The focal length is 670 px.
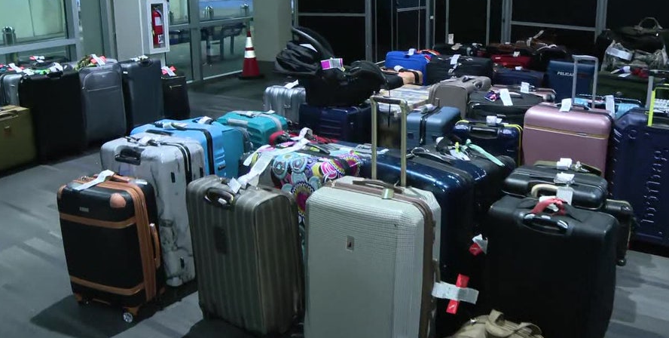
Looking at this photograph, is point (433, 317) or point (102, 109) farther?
point (102, 109)

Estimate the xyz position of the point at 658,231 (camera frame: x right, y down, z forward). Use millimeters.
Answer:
(1755, 337, 3625)

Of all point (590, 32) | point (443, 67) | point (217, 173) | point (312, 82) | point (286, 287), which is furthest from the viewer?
point (590, 32)

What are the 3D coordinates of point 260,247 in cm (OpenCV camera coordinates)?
(-29, 31, 264)

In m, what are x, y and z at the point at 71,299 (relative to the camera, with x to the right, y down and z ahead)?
(-1.29, 0.64, 3.29)

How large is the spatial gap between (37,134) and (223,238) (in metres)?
3.30

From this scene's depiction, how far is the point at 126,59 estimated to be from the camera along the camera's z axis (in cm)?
683

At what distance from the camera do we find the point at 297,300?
9.33 feet

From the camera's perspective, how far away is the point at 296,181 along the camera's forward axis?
291 cm

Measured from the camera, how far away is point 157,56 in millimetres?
7315

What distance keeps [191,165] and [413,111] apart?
1562 millimetres

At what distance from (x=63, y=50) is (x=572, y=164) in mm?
5954

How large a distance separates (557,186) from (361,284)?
918mm

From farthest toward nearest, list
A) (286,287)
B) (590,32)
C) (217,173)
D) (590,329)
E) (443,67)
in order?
(590,32)
(443,67)
(217,173)
(286,287)
(590,329)

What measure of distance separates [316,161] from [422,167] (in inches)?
18.6

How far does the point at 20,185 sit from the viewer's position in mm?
4938

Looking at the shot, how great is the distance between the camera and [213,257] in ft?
9.19

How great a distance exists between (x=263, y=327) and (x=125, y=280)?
72cm

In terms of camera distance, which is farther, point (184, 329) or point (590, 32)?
point (590, 32)

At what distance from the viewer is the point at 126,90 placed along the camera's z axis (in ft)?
20.0

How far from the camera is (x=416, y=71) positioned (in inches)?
222

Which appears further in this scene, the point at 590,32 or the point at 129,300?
the point at 590,32

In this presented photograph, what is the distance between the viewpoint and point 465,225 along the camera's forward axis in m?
2.69
